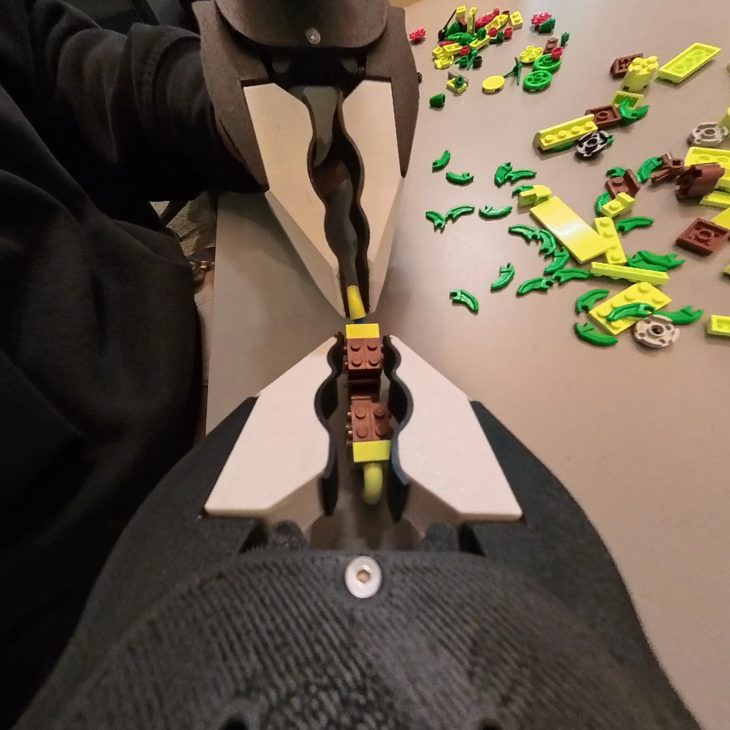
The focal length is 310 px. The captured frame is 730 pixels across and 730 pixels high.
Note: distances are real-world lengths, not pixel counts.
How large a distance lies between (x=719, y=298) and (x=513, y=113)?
0.599ft

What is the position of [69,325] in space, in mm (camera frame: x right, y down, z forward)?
(-157, -21, 163)

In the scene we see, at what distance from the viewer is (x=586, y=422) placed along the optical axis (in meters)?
0.140

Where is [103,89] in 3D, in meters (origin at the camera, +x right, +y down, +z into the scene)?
(-0.190, -0.201, 0.223)

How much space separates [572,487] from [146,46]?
0.352 m

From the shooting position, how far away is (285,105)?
129 mm

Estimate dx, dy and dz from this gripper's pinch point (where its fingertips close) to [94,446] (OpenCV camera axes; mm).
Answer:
(-136, 55, 1)

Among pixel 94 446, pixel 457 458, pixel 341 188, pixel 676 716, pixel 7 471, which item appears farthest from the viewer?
pixel 341 188

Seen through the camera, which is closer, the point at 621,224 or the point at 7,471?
the point at 7,471

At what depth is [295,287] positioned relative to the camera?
0.210 m

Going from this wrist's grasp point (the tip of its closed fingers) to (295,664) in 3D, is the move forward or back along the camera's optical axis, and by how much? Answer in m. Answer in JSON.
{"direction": "back", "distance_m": 0.112}

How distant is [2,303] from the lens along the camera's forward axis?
0.145 meters

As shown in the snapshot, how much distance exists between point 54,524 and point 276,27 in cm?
23.5

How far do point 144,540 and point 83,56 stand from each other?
0.345m

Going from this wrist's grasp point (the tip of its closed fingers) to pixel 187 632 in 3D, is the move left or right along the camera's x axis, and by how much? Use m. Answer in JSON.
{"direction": "left", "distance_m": 0.025}

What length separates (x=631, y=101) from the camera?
7.77 inches

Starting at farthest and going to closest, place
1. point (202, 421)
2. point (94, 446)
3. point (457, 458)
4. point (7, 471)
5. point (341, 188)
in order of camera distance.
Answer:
point (341, 188) → point (202, 421) → point (94, 446) → point (7, 471) → point (457, 458)

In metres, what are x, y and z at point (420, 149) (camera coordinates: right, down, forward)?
(0.042, -0.164, 0.233)

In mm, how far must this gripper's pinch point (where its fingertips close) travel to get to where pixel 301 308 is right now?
69

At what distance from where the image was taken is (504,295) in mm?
173

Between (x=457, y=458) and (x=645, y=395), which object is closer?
(x=457, y=458)

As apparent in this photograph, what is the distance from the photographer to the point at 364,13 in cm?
12.9

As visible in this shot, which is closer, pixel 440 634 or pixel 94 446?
pixel 440 634

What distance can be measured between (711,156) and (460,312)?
0.165 m

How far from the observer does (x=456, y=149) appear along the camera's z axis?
8.81 inches

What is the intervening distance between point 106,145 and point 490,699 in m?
0.368

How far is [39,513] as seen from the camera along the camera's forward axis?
0.452ft
